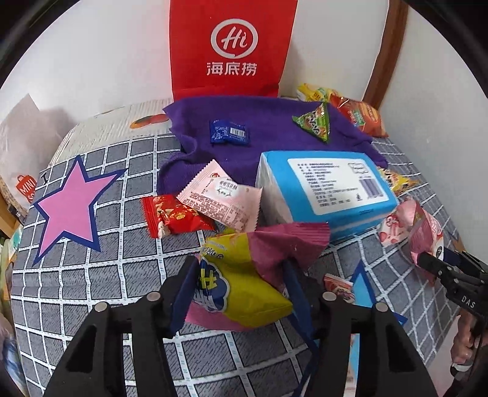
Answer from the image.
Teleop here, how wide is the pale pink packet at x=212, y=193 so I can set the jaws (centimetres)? about 4.0 centimetres
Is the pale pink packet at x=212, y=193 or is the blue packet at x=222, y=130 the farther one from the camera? the blue packet
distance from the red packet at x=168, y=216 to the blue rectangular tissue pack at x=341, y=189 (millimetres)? about 160 millimetres
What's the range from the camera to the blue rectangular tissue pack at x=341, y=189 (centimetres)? about 15.5 centimetres
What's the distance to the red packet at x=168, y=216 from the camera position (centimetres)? about 15.9 centimetres
